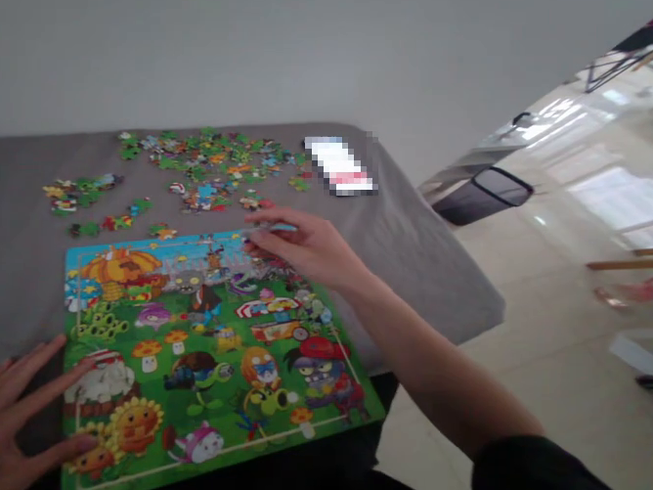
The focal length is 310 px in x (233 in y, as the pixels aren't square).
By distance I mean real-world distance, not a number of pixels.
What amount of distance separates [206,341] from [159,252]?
0.146 metres

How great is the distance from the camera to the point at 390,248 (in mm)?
497

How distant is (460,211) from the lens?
147.0cm

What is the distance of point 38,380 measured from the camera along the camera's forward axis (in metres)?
0.234

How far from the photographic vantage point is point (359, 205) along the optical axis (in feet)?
1.687

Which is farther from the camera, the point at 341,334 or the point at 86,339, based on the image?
the point at 341,334

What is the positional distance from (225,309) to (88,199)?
25.7 centimetres

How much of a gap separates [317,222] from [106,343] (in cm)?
26.3

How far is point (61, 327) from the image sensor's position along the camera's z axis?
0.876ft

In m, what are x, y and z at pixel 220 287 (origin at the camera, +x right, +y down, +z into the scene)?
(-0.124, 0.069, 0.362)

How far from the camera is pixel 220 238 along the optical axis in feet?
1.297

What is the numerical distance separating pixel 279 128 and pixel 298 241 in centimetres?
34.0

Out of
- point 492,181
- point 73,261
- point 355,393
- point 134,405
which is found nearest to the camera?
point 134,405

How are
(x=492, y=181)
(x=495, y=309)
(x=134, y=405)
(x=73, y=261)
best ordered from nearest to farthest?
(x=134, y=405)
(x=73, y=261)
(x=495, y=309)
(x=492, y=181)

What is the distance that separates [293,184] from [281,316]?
0.856 feet

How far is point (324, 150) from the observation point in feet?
1.759

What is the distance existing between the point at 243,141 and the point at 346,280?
14.42 inches

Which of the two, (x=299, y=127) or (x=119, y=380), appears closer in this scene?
(x=119, y=380)

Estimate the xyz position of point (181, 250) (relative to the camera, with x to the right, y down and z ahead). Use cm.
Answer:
(-17.8, 1.0, 36.5)

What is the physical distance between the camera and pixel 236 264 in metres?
0.385

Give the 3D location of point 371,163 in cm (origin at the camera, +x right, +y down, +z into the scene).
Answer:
(7.4, -18.6, 56.2)

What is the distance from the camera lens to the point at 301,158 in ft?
1.718

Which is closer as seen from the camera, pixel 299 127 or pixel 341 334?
pixel 341 334
